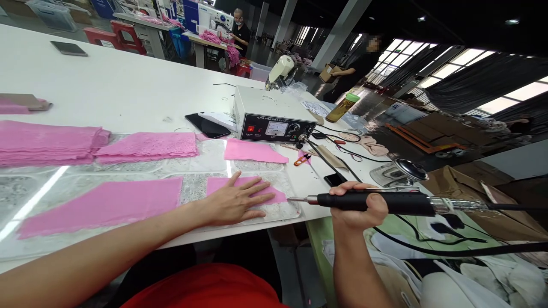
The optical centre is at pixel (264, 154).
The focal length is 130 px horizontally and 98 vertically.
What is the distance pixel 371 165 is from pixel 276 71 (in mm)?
770

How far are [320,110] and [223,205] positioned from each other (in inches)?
39.96

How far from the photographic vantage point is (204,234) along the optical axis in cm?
23.6

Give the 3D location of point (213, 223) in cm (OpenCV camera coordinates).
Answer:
(-8.2, 14.7, 21.6)

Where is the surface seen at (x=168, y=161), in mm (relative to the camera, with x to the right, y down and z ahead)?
(-218, 23, 307)

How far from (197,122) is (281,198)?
0.426 meters

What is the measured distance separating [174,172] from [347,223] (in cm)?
35.2

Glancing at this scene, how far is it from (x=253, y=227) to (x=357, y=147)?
0.663 m

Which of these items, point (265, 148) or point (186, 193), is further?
point (265, 148)

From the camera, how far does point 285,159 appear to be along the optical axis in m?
0.414

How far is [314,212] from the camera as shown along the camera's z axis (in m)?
0.331

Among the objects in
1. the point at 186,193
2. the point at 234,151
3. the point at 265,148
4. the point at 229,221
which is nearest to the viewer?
the point at 229,221

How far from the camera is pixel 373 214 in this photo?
0.188 meters

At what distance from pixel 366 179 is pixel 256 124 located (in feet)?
1.553

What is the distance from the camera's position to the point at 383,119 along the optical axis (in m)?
6.371

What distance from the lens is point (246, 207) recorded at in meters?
0.250

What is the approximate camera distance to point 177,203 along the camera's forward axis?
24.8cm

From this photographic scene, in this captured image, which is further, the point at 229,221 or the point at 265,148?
the point at 265,148

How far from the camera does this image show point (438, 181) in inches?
32.13

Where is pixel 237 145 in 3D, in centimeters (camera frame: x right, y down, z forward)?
(-7.8, -3.6, 39.1)

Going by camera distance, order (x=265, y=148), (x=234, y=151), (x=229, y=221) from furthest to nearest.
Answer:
1. (x=265, y=148)
2. (x=234, y=151)
3. (x=229, y=221)

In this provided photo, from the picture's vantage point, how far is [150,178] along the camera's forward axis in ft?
0.873
